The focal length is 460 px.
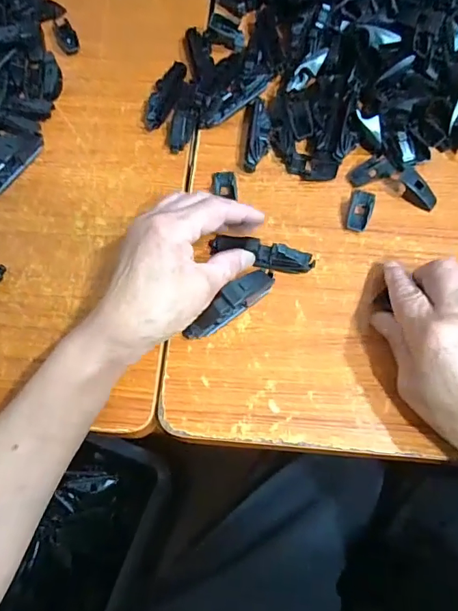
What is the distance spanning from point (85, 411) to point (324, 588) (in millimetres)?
261

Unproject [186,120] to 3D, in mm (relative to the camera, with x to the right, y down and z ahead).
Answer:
(-38, -168, 418)

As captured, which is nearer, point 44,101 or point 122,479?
point 44,101

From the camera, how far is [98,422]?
1.044 ft

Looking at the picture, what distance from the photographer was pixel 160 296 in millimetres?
300

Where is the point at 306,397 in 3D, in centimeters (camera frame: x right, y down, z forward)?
(5.6, 6.6, 33.1)

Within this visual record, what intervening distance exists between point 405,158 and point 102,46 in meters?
0.329

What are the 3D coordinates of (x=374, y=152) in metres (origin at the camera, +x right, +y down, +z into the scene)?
(0.130, -0.137, 0.410)

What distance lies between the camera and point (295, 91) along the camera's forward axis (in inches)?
17.16

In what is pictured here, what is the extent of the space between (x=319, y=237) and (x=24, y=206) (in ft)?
0.846

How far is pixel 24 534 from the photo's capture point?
0.284m

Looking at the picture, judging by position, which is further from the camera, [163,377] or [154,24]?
[154,24]

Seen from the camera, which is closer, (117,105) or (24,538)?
(24,538)

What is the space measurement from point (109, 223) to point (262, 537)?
29.6 cm

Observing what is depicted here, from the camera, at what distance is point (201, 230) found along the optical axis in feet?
1.045

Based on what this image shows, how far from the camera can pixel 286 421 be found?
0.323 metres

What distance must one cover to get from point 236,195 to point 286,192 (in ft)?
0.149

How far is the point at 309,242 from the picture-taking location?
382mm

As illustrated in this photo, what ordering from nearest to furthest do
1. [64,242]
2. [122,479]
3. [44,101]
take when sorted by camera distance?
1. [64,242]
2. [44,101]
3. [122,479]

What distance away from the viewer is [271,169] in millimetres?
412

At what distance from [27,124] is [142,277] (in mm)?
238

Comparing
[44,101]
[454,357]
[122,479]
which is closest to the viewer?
[454,357]

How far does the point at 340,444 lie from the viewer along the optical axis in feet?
1.047
